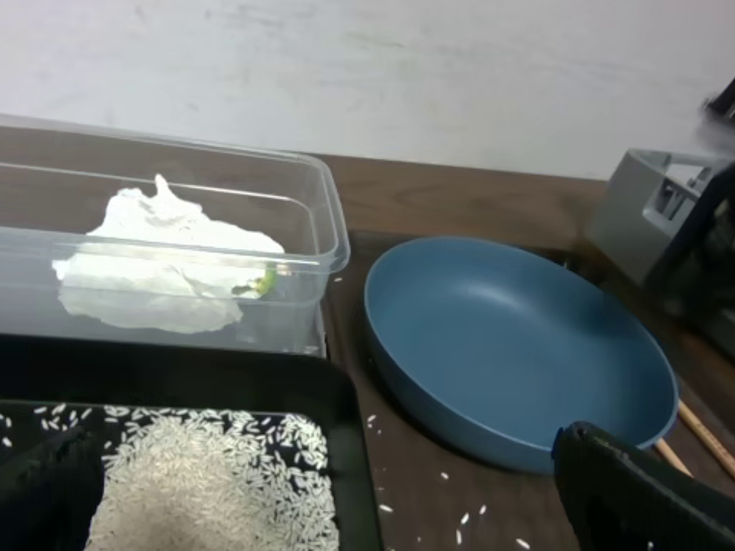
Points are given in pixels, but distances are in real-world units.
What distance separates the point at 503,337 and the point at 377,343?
0.13 meters

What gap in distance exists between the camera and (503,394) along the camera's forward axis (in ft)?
1.12

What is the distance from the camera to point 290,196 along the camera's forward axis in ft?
1.15

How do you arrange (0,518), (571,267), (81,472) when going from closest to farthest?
1. (0,518)
2. (81,472)
3. (571,267)

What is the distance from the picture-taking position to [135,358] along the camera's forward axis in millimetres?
252

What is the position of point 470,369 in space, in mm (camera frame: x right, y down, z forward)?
(71, 66, 354)

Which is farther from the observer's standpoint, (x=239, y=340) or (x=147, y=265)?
(x=239, y=340)

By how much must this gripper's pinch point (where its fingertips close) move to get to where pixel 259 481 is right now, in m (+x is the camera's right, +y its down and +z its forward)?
(-0.046, 0.071, 0.153)

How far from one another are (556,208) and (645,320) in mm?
221

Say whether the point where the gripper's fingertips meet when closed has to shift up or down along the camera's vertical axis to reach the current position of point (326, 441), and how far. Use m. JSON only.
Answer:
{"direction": "down", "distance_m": 0.059}

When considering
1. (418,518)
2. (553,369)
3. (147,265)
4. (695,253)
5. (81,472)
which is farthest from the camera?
(553,369)

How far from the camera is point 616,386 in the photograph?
328mm

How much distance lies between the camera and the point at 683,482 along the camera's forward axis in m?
0.07

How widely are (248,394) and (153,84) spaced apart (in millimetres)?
398

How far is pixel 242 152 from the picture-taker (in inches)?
13.04

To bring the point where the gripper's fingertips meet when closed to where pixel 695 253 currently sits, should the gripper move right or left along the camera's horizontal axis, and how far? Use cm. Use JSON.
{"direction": "right", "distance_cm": 19.7}

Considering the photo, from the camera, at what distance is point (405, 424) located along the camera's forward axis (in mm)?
303

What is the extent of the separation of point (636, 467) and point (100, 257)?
226mm

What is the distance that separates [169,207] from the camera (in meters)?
0.32

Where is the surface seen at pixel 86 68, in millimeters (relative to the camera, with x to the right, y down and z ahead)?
(-291, -215, 488)

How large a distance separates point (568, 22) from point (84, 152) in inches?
22.06

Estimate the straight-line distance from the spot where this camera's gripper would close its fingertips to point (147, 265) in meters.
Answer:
0.17

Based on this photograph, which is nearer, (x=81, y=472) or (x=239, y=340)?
(x=81, y=472)

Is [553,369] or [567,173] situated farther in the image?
[567,173]

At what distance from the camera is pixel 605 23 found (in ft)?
2.04

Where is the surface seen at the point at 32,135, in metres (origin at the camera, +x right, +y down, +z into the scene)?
(-0.216, -0.090, 0.301)

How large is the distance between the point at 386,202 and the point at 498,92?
22.4cm
